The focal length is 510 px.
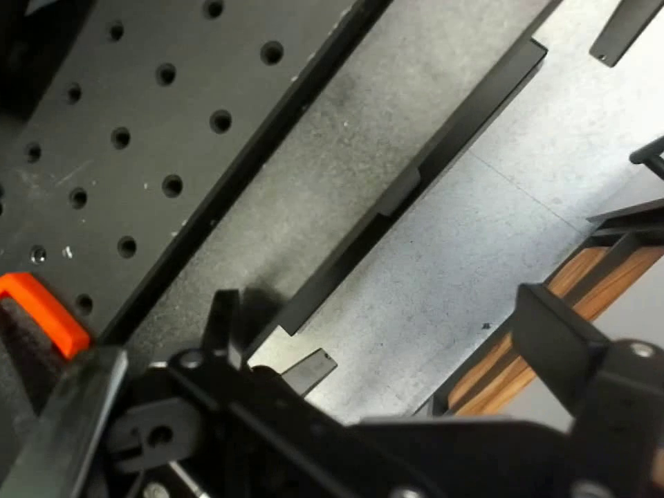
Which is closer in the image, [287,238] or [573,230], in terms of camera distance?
[287,238]

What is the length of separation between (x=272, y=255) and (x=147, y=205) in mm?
46

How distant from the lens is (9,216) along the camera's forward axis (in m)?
0.182

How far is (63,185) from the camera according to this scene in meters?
0.177

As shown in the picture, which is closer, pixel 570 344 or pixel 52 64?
pixel 570 344

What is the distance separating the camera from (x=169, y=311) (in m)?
0.181

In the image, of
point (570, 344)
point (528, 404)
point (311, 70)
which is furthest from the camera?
point (528, 404)

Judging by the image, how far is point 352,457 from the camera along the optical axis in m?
0.078

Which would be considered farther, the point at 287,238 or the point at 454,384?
the point at 454,384

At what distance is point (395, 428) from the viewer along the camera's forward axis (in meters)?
0.092

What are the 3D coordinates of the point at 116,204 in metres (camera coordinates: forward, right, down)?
(0.172, -0.075, -0.016)

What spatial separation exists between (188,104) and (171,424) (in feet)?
0.368

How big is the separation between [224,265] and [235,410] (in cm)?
9.1

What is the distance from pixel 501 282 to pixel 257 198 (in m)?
0.757

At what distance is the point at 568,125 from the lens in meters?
0.842

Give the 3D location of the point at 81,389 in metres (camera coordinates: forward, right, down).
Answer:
(0.098, -0.050, 0.028)

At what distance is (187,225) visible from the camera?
0.548 feet

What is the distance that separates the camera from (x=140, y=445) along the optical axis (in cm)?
9.8

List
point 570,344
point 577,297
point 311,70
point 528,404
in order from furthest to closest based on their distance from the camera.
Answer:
1. point 577,297
2. point 528,404
3. point 311,70
4. point 570,344

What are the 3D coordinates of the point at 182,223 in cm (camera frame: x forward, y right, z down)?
(16.8, -5.0, -0.9)

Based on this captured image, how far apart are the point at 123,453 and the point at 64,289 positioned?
100 mm

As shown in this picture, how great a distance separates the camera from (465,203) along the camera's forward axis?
0.875 m

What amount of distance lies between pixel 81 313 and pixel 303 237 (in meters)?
0.084
